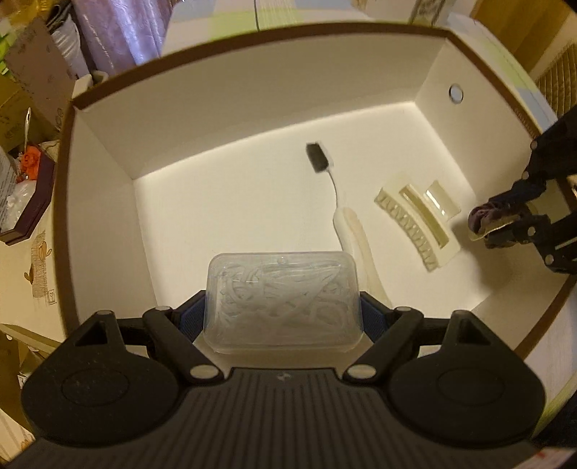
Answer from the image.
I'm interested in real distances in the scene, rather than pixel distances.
### What distance is there between the spot at pixel (x=145, y=305) and the spot at pixel (x=135, y=245)?
Approximately 51 mm.

### What depth would a depth sensor at the camera report for the spot at pixel (x=216, y=56)?
It's about 151 mm away.

### What is the direct line distance between the spot at pixel (x=122, y=298) and the spot at pixel (x=219, y=336)?
That's roughly 71 mm.

